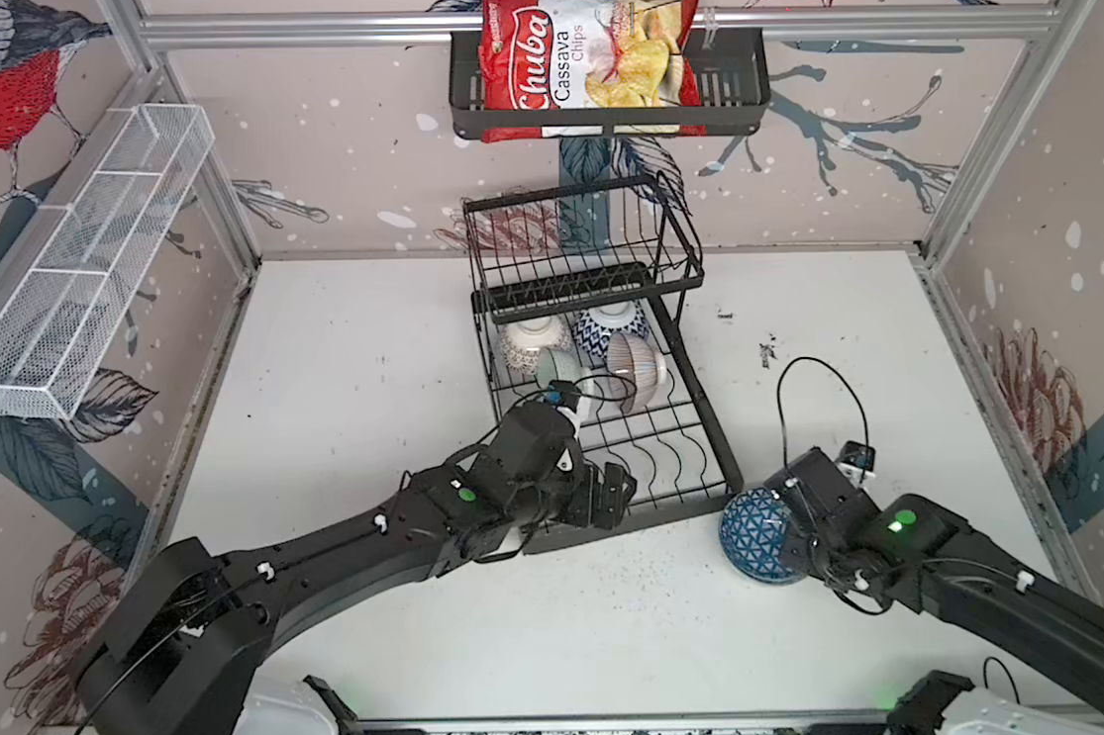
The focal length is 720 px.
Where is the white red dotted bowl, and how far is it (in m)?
(543, 348), 1.032 m
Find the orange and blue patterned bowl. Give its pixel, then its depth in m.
(596, 328), 1.046 m
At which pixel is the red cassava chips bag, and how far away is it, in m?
(538, 52), 0.890 m
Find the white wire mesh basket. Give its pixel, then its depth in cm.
(35, 352), 71.3 cm
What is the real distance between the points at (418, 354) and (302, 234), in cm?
33.2
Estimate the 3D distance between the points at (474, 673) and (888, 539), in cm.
48.2
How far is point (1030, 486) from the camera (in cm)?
100.6
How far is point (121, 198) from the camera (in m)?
0.869
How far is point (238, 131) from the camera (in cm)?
108.4
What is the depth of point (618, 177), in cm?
116.2
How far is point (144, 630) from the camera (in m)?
0.440
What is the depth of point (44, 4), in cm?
80.0
